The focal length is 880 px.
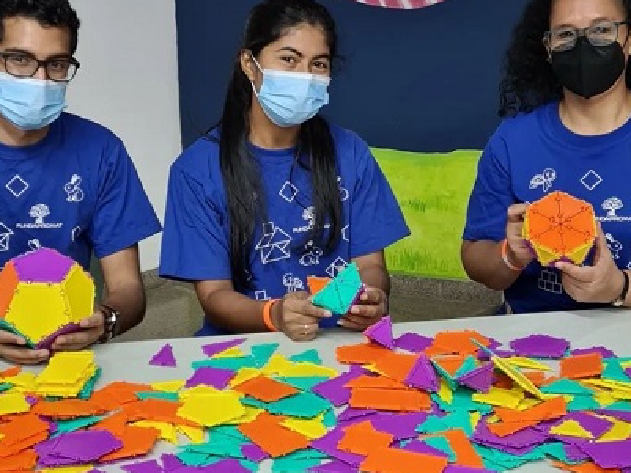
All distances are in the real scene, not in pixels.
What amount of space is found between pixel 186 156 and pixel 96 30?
6.69ft

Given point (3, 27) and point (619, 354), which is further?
point (3, 27)

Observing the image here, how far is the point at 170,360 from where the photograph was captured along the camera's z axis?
1.57 m

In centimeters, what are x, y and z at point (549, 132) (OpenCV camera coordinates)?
(55, -24, 205)

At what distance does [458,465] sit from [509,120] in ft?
3.82

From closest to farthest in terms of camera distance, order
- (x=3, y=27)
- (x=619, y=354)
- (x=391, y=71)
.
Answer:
(x=619, y=354)
(x=3, y=27)
(x=391, y=71)

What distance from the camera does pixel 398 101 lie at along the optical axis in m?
3.69

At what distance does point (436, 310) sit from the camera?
12.0 ft

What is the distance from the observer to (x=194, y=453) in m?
1.23

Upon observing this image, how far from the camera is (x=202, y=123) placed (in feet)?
14.1

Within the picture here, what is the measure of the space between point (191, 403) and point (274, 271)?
2.17ft

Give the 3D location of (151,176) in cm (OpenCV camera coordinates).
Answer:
(-78, -28, 419)

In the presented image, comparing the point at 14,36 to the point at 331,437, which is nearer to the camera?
the point at 331,437

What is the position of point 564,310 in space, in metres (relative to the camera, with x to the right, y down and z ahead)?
(0.54, 0.16, 1.89)

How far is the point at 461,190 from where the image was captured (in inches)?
141

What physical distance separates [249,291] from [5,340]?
2.00 feet

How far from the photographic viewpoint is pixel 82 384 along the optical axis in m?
1.44

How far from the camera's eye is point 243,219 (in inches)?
76.5

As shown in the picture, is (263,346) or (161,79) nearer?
(263,346)

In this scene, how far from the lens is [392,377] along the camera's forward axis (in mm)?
1452

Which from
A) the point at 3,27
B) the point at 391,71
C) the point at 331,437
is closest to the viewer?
the point at 331,437

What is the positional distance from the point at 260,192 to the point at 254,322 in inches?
12.5

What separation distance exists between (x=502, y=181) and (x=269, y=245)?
1.90 ft
